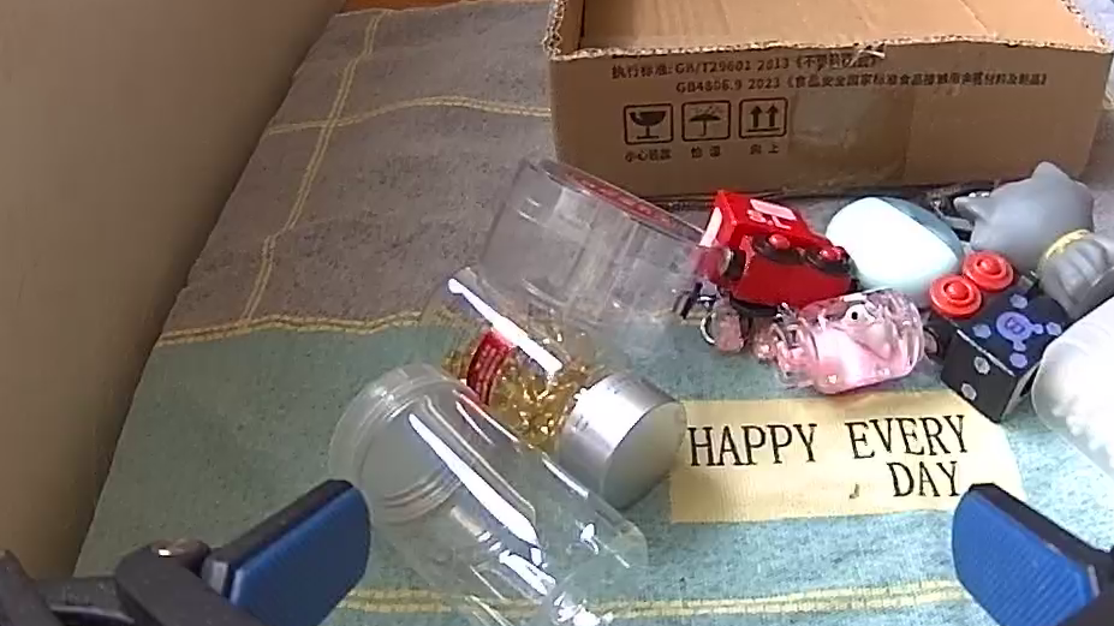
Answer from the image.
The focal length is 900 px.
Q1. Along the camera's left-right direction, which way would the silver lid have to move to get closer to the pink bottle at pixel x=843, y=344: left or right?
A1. right

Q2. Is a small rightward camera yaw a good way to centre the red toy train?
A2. yes

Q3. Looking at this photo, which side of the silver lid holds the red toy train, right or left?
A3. right

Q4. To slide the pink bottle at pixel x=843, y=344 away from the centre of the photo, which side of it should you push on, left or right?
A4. left

